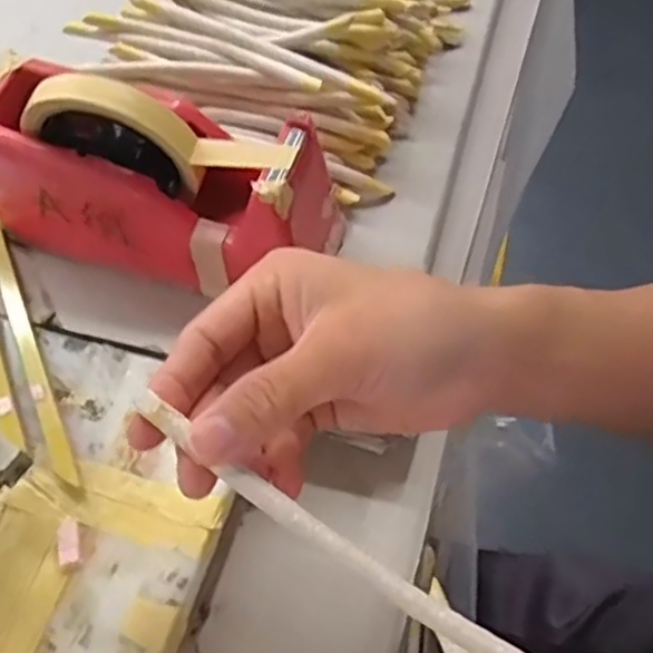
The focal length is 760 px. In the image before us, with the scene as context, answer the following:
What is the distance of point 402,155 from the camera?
1.594 ft

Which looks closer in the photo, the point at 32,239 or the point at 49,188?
the point at 49,188

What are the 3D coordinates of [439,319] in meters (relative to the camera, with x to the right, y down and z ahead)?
(0.040, -0.003, 0.273)

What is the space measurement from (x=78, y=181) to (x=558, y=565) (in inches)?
19.43

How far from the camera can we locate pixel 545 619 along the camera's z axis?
59.2 centimetres

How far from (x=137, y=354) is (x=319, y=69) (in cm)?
19.3

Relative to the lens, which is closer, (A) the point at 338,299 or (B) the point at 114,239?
(A) the point at 338,299

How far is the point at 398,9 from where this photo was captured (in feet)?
1.476

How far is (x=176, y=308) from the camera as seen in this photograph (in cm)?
43.9

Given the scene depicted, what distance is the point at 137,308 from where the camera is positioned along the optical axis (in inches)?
17.34

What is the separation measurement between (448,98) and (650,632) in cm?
37.9

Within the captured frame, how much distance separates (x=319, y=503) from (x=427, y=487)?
0.207ft

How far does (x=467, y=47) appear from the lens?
1.725 ft

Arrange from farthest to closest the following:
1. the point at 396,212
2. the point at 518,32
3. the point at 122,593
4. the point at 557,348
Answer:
the point at 518,32 → the point at 396,212 → the point at 122,593 → the point at 557,348

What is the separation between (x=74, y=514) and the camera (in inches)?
14.87

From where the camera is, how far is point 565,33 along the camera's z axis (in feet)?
2.602

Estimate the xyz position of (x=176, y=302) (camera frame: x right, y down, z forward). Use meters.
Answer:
(-0.088, -0.014, 0.441)

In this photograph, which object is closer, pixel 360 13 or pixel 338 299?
pixel 338 299

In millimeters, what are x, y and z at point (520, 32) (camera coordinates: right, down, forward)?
(146, -221, 571)

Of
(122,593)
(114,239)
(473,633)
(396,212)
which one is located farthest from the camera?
(396,212)

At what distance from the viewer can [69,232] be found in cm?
42.7

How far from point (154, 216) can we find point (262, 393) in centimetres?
17.2
